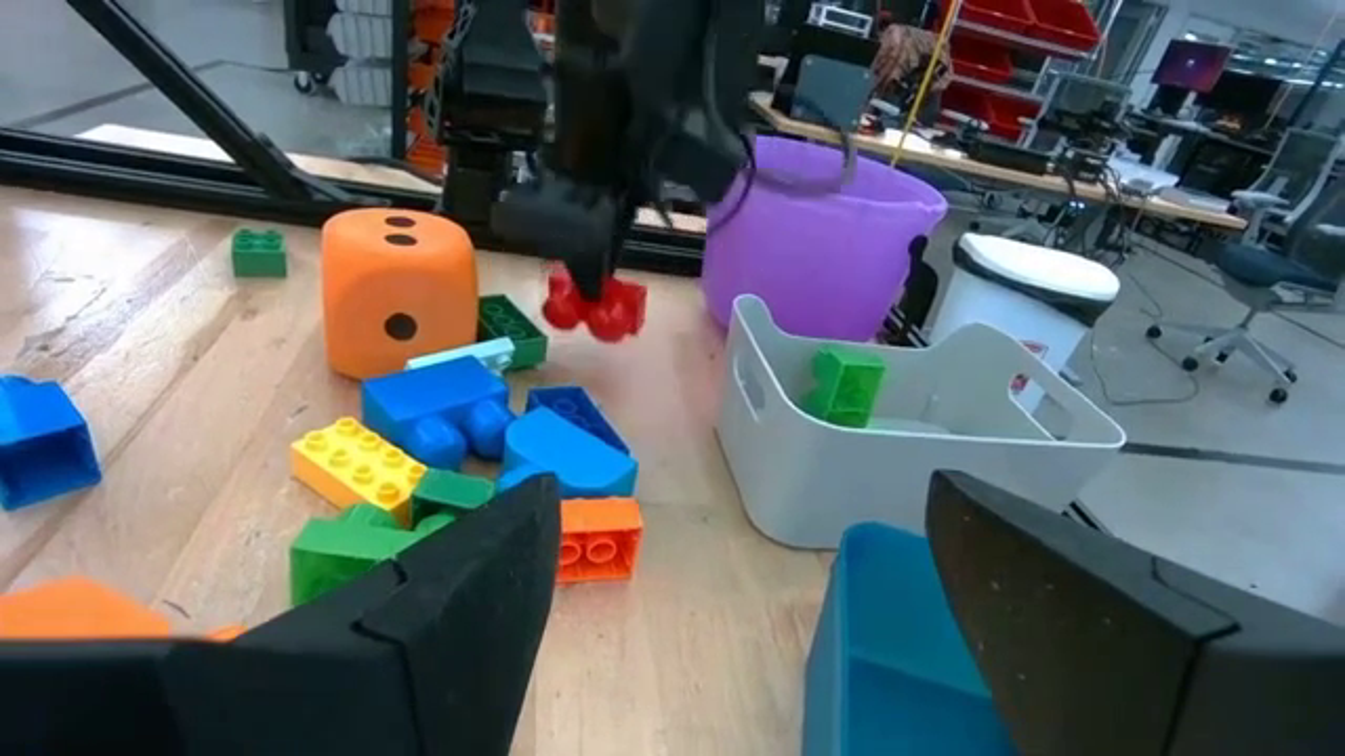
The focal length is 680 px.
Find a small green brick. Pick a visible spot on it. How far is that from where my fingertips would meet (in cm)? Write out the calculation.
Where the fingertips would meet: pixel (742, 497), depth ≈ 10.9 cm
Small green brick: pixel (847, 370), depth ≈ 39.3 cm
Forward = object depth - fingertip depth = 39.3 - 10.9 = 28.4 cm
Right of the fingertips ≈ 8.9 cm
Down from the fingertips ≈ -2.5 cm
Straight-line distance = √(forward² + right² + down²) = √(28.4² + 8.9² + (-2.5)²) = 29.9 cm
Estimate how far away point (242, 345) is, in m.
0.397
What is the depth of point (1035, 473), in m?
0.336
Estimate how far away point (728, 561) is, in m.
0.329
